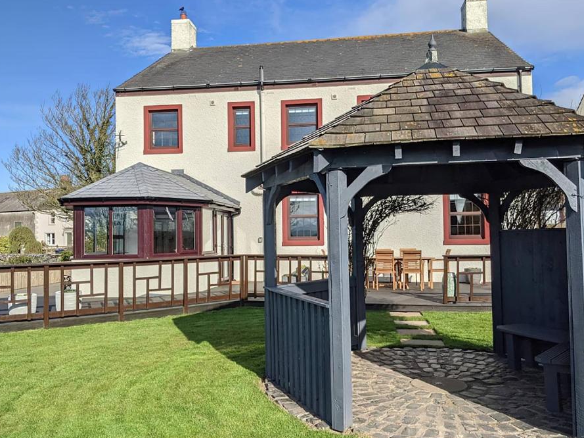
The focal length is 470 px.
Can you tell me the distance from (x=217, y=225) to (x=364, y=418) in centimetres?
1098

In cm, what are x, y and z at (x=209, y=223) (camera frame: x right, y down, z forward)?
(-258, 15, 1448)

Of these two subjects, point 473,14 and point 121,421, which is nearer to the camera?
point 121,421

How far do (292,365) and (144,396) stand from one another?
70.7 inches

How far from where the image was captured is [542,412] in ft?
15.9

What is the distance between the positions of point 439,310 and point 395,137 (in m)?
7.50

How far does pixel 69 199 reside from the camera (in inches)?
490

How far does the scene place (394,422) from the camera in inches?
182

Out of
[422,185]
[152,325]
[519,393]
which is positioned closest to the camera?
[519,393]

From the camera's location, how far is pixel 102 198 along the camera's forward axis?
12.5 metres

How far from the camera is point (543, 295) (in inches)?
243

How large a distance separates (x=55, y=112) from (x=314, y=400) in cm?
2615

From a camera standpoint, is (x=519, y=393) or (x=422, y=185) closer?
(x=519, y=393)

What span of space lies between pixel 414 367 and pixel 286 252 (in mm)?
9591

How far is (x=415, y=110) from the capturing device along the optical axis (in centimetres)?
492

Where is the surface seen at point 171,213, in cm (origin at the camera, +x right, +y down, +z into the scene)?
(-344, -16, 1326)

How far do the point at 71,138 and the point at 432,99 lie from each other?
24.8m

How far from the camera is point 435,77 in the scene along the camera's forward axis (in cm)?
562

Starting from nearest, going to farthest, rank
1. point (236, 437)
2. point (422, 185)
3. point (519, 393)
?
point (236, 437) < point (519, 393) < point (422, 185)

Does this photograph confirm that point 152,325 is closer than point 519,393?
No

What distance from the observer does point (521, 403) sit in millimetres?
5118

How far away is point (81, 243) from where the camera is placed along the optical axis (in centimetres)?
1275

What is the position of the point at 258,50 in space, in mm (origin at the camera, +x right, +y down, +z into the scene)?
(-1361, -6829, 18944)
